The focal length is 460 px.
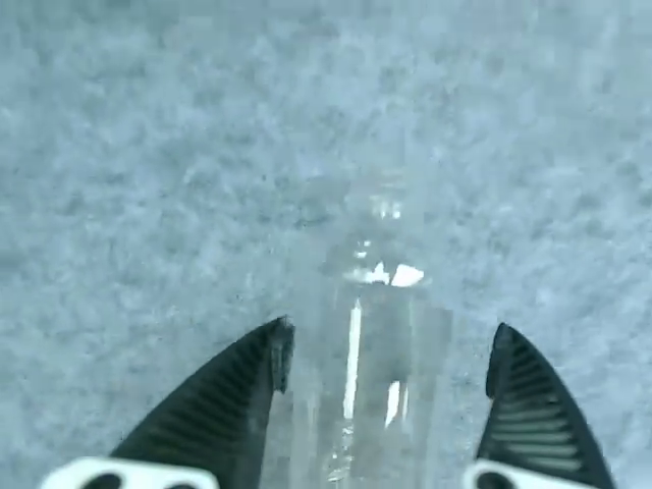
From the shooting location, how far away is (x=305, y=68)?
0.395 feet

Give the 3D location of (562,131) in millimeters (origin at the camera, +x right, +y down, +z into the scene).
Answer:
(62, -31, 127)

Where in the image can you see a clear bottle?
(372,295)

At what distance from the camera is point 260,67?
12.0 cm

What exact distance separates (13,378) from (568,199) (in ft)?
0.590

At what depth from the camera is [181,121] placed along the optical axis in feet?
0.407

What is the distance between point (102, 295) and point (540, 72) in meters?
0.139

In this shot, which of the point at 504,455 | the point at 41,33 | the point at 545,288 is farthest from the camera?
the point at 545,288

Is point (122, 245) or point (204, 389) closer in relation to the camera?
point (204, 389)

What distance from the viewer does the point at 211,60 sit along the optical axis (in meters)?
0.119

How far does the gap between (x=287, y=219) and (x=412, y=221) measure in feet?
0.119

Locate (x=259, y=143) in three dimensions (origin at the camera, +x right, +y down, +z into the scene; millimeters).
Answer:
(-21, -28, 126)

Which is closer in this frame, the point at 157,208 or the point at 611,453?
the point at 157,208

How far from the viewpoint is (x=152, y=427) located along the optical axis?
8.2cm

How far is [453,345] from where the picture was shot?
14.7 centimetres

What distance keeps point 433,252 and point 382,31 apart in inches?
2.46

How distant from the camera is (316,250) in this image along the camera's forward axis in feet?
0.447

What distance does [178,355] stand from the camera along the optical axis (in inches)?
5.72
